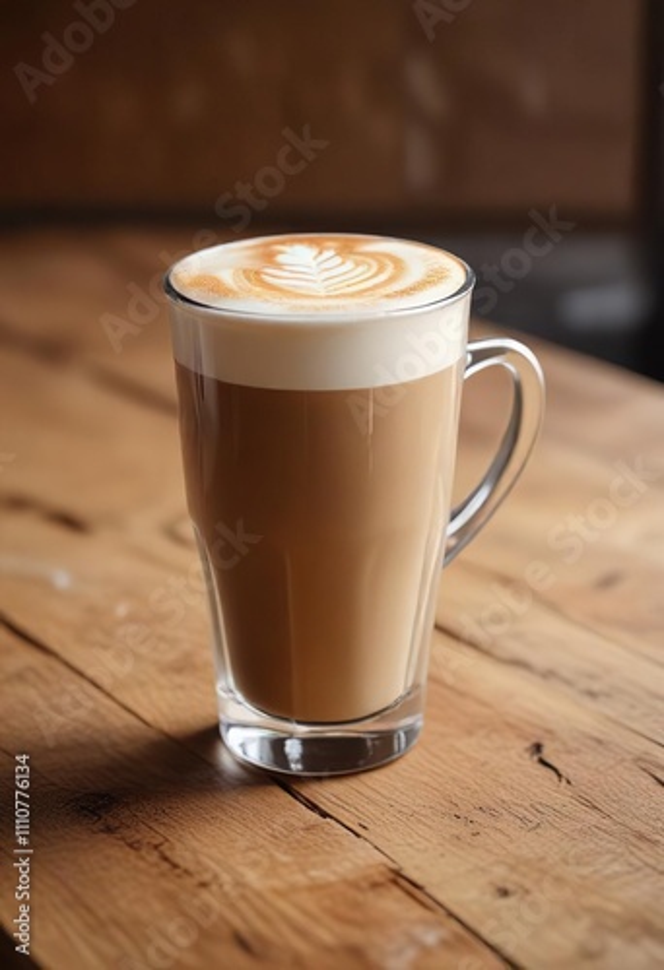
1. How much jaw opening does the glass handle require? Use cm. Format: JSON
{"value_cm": 2.8}
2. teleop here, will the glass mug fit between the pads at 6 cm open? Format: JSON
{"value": false}
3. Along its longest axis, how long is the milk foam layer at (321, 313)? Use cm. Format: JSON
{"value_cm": 7.9}
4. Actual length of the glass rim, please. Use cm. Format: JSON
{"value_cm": 8.3}
